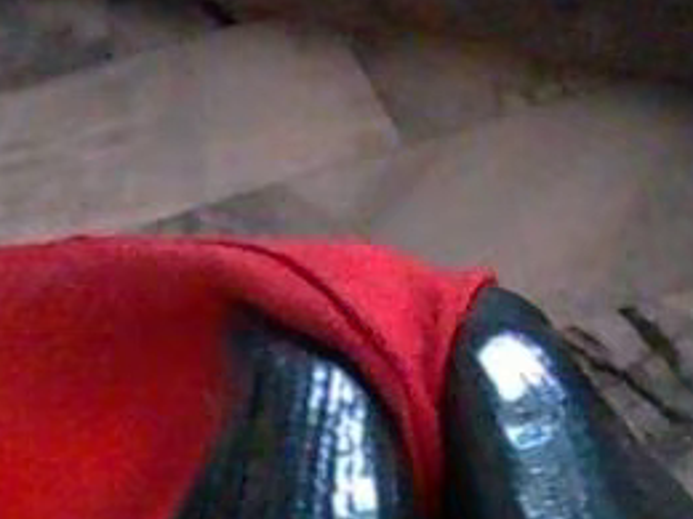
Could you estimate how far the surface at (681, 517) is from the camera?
about 6.5 centimeters
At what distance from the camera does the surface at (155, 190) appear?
about 114.1 centimeters
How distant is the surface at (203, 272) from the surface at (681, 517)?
about 4.1 centimeters
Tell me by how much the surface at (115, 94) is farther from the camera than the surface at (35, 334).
about 113.5 centimeters
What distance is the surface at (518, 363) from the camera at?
about 7.2 centimeters
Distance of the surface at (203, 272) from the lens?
about 8.6 centimeters
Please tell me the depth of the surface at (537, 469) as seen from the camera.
about 6.4 centimeters
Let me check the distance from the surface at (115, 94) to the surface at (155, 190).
about 16.8 centimeters
